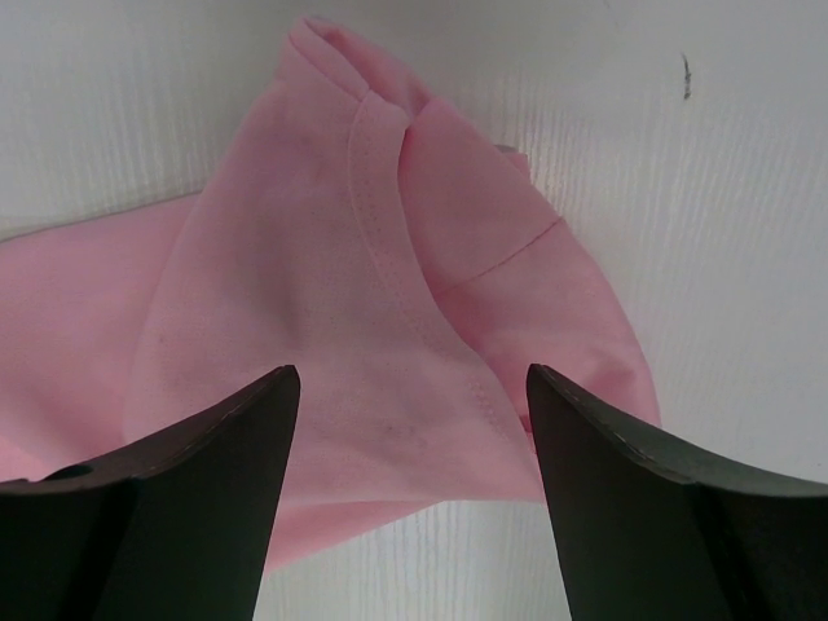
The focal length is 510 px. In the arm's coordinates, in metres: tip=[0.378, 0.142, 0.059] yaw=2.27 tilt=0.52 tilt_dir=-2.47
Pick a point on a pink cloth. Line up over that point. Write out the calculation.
Pink cloth: at (364, 245)
Where the gripper would land: (410, 346)
Offset right in the image ~ -0.014 m
Offset up in the image ~ 0.034 m
Image right, in the arm's axes = (cos(yaw), sin(yaw)) = (cos(2.27), sin(2.27)) = (-0.644, 0.765)
Image up, in the arm's axes = (-sin(yaw), cos(yaw)) = (-0.765, -0.644)
Move = offset right * image right + offset up * image up = -0.014 * (-0.644, 0.765) + 0.034 * (-0.765, -0.644) = (-0.017, -0.033) m
Goal = tip + move = (0.378, 0.142) + (-0.017, -0.033) = (0.361, 0.109) m
Distance to move = sqrt((-0.017)**2 + (-0.033)**2) = 0.037 m
Lined up before moving (within 0.02 m)? 0.037 >= 0.02, so no
